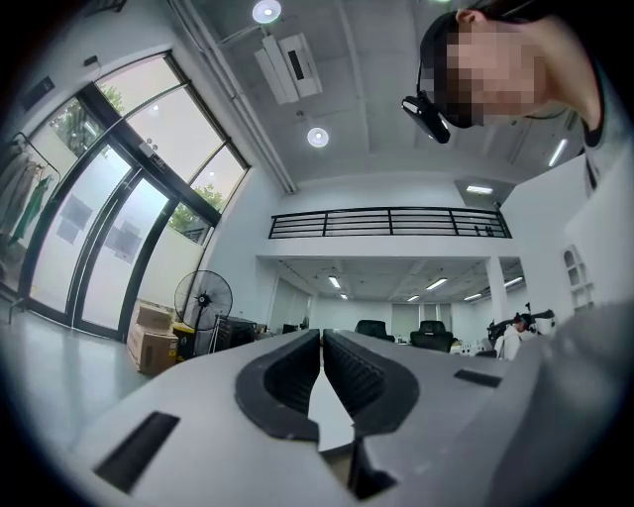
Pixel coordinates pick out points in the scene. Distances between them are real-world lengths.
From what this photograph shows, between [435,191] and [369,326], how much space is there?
378.7 centimetres

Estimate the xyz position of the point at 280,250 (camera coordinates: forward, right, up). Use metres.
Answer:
(3.356, -0.871, 0.091)

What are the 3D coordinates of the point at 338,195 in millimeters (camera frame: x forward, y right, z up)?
(3817, 530, 1577)

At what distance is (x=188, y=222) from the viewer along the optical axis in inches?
84.60

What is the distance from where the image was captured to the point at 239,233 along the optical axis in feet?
9.755

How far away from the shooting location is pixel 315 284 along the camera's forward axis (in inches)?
249.90

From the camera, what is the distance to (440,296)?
5.319m

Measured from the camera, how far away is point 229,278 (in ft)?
8.782

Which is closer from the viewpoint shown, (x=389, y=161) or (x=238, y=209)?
(x=238, y=209)

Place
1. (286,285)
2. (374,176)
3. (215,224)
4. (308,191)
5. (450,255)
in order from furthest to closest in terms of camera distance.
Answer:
1. (286,285)
2. (308,191)
3. (374,176)
4. (215,224)
5. (450,255)

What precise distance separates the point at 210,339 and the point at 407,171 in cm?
574.1

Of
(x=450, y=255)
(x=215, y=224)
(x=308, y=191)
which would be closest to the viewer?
(x=450, y=255)

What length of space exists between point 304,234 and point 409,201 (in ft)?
8.733

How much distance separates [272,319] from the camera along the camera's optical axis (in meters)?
4.168

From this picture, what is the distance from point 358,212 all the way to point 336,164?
2.046 metres

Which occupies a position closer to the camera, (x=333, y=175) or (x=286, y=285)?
(x=333, y=175)

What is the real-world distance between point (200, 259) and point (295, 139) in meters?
4.226

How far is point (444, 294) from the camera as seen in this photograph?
505.7cm

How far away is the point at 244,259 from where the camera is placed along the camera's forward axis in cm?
309.6

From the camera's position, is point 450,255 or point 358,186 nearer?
point 450,255

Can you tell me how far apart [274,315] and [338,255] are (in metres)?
2.903

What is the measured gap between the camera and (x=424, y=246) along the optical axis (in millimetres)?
2449

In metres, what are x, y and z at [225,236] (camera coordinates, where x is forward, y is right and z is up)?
(2.642, -1.842, 0.353)
